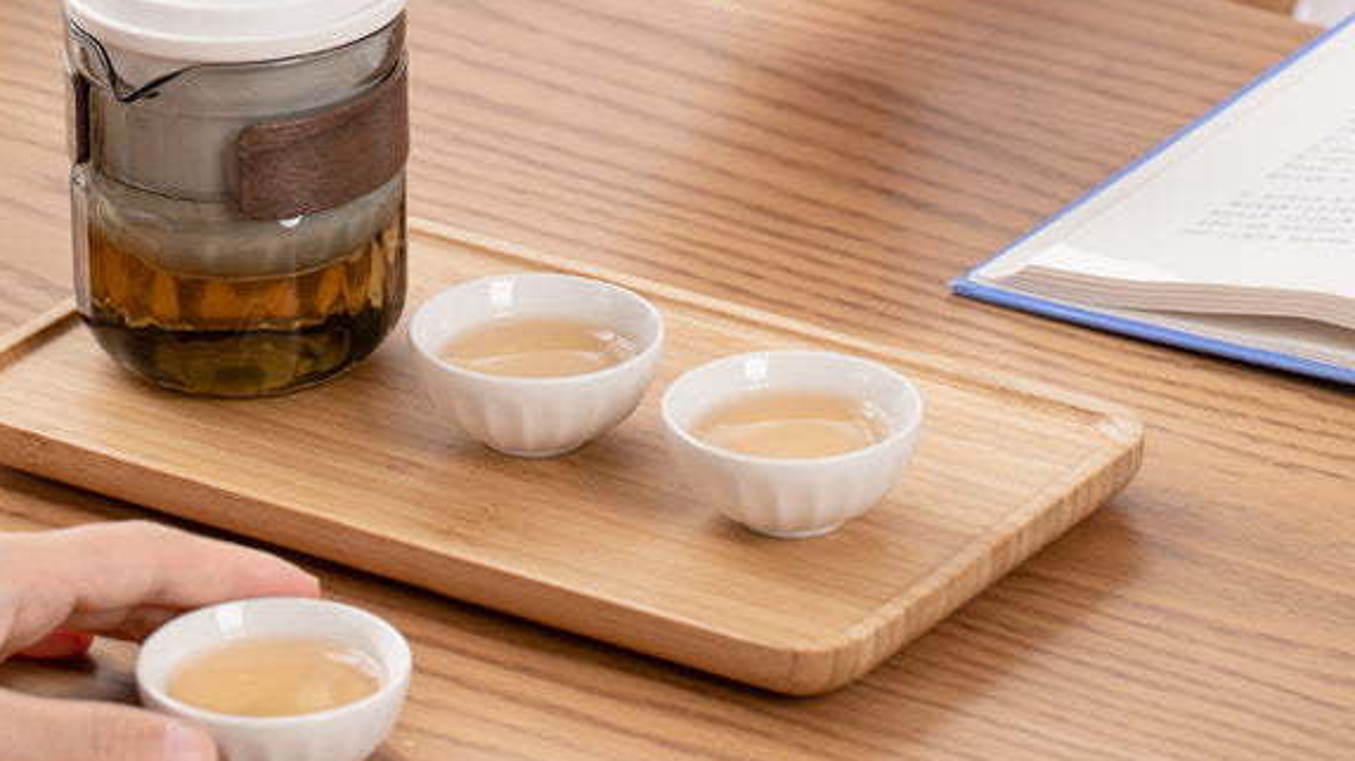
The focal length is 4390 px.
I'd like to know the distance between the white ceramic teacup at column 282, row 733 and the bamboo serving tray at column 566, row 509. The real-world distance between the white ceramic teacup at column 282, row 733 and the bamboo serving tray at column 566, row 509 is approximately 126mm.
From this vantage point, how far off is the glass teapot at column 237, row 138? The glass teapot at column 237, row 138 appears at a camera distance of 1058mm.
